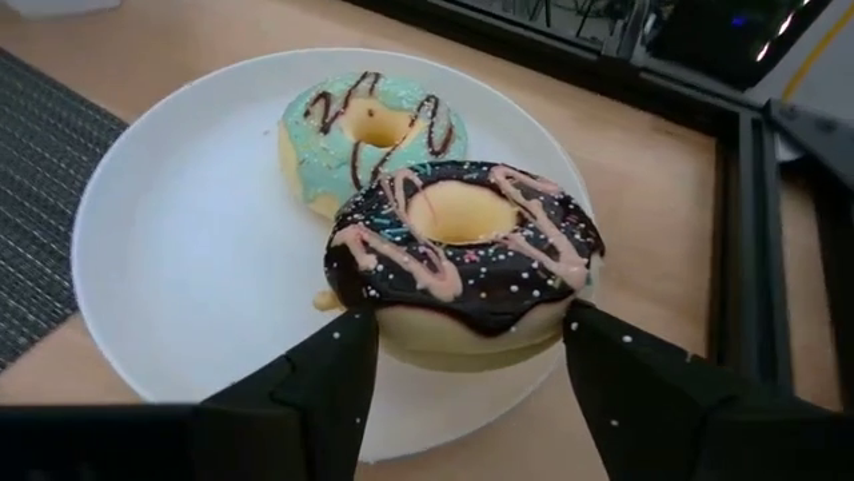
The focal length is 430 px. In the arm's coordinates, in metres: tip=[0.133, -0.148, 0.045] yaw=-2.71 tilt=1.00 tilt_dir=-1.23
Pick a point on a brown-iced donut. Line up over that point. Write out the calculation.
Brown-iced donut: at (459, 261)
Spot straight below the gripper: (470, 316)
Gap right in the picture ≈ -0.006 m
Gap up in the picture ≈ 0.007 m
Picture right, in the arm's axes = (cos(yaw), sin(yaw)) = (cos(-2.71), sin(-2.71)) = (-0.908, -0.418)
Picture up, in the arm's axes = (-sin(yaw), cos(yaw)) = (0.418, -0.908)
Move = gap right * picture right + gap up * picture up = -0.006 * (-0.908, -0.418) + 0.007 * (0.418, -0.908) = (0.008, -0.004) m
New position = tip + move = (0.133, -0.148) + (0.008, -0.004) = (0.141, -0.152) m
Distance to move = sqrt(0.008^2 + (-0.004)^2) = 0.009 m
Already lined up (within 0.02 m)? 0.009 < 0.02, so yes
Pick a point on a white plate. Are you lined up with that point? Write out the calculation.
White plate: at (187, 241)
Spot straight below the gripper: (470, 316)
Gap right in the picture ≈ -0.099 m
Gap up in the picture ≈ 0.050 m
Picture right, in the arm's axes = (cos(yaw), sin(yaw)) = (cos(-2.71), sin(-2.71)) = (-0.908, -0.418)
Picture up, in the arm's axes = (-sin(yaw), cos(yaw)) = (0.418, -0.908)
Move = gap right * picture right + gap up * picture up = -0.099 * (-0.908, -0.418) + 0.050 * (0.418, -0.908) = (0.111, -0.004) m
New position = tip + move = (0.133, -0.148) + (0.111, -0.004) = (0.244, -0.152) m
Distance to move = sqrt(0.111^2 + (-0.004)^2) = 0.111 m
Lined up (within 0.02 m)? 0.111 >= 0.02, so no
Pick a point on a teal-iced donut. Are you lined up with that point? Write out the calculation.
Teal-iced donut: at (367, 134)
Spot straight below the gripper: (470, 316)
Gap right in the picture ≈ -0.035 m
Gap up in the picture ≈ 0.104 m
Picture right, in the arm's axes = (cos(yaw), sin(yaw)) = (cos(-2.71), sin(-2.71)) = (-0.908, -0.418)
Picture up, in the arm's axes = (-sin(yaw), cos(yaw)) = (0.418, -0.908)
Move = gap right * picture right + gap up * picture up = -0.035 * (-0.908, -0.418) + 0.104 * (0.418, -0.908) = (0.075, -0.080) m
New position = tip + move = (0.133, -0.148) + (0.075, -0.080) = (0.208, -0.228) m
Distance to move = sqrt(0.075^2 + (-0.080)^2) = 0.110 m
Lined up (within 0.02 m)? 0.110 >= 0.02, so no
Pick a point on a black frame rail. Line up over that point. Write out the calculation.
Black frame rail: at (747, 201)
Spot straight below the gripper: (470, 316)
Gap right in the picture ≈ 0.169 m
Gap up in the picture ≈ 0.104 m
Picture right, in the arm's axes = (cos(yaw), sin(yaw)) = (cos(-2.71), sin(-2.71)) = (-0.908, -0.418)
Picture up, in the arm's axes = (-sin(yaw), cos(yaw)) = (0.418, -0.908)
Move = gap right * picture right + gap up * picture up = 0.169 * (-0.908, -0.418) + 0.104 * (0.418, -0.908) = (-0.110, -0.165) m
New position = tip + move = (0.133, -0.148) + (-0.110, -0.165) = (0.023, -0.313) m
Distance to move = sqrt((-0.110)^2 + (-0.165)^2) = 0.198 m
Already lined up (within 0.02 m)? 0.198 >= 0.02, so no
